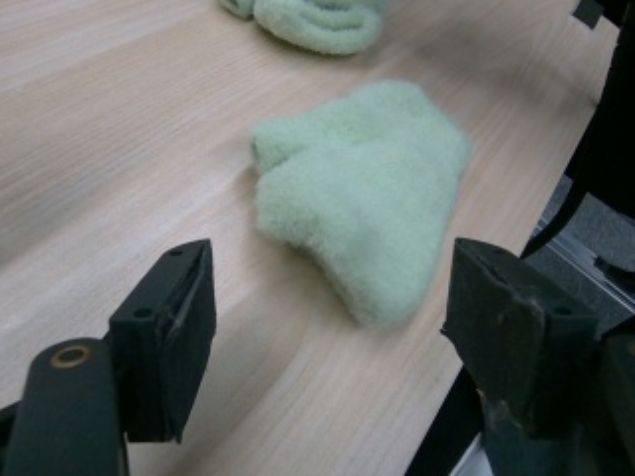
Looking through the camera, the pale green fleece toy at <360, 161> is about 16 cm away.
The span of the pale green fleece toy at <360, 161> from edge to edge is 7 cm.
